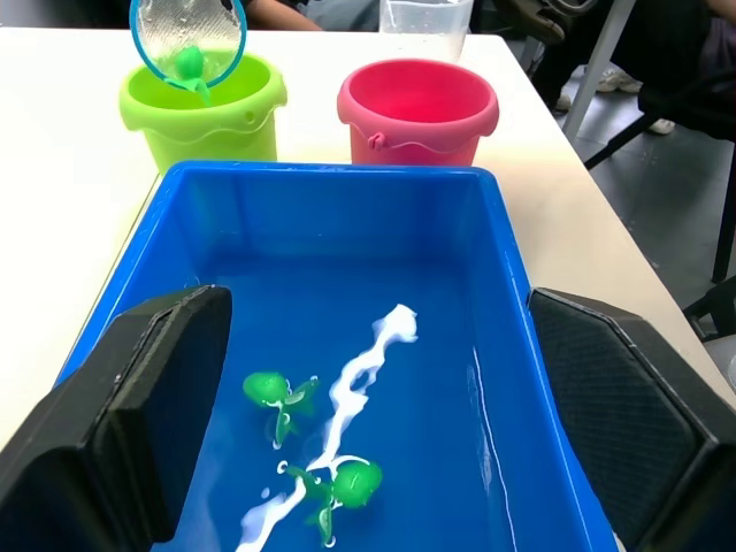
camera to the surface at column 275, row 506 distance pls
No need to be exact. Estimated at 7 in.
the depth at the surface at column 717, row 465? No need to be exact. Roughly 2 in from the viewpoint.
distance camera the surface at column 429, row 373
No need to be exact. I'd estimate 9 in.
Which one is more in the foreground, the surface at column 454, row 113 or the surface at column 347, row 507? The surface at column 347, row 507 sits closer.
Estimate depth: the surface at column 521, row 74. No need to be exact. Around 22 in.
At what distance from the camera does the surface at column 434, row 445 appear? No need to be exact. 8 in.
What's the as-the-crow-flies distance from the surface at column 347, row 507 to the surface at column 434, row 445? No need to be exact. Best guess: 2 in.
